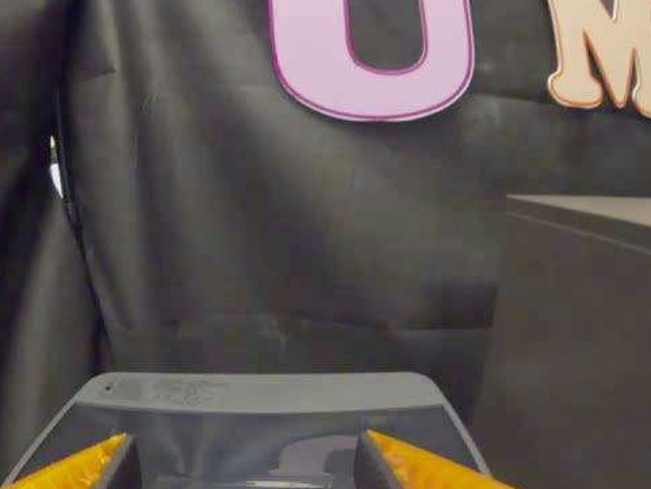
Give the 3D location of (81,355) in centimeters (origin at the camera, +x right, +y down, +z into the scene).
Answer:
(-21.6, 11.5, 34.4)

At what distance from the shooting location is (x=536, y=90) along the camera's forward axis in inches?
12.62

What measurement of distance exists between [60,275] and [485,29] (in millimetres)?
434

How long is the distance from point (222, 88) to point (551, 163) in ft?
0.905

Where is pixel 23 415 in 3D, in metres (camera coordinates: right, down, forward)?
(-0.267, 0.178, 0.304)

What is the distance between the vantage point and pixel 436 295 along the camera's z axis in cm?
36.4

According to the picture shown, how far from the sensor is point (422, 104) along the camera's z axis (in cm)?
32.4

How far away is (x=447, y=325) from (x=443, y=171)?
14.9cm

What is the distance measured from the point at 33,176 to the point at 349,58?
0.948 ft

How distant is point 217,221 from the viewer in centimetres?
33.9

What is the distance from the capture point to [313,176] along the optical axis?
339 millimetres

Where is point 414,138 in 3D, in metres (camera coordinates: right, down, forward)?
(0.071, -0.093, 0.332)

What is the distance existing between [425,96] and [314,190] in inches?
4.81

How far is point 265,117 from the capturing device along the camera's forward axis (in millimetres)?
329

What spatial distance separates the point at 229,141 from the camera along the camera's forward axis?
330 millimetres

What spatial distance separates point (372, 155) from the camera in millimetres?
336

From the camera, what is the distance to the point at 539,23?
1.013 ft

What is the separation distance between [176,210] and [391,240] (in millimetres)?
172
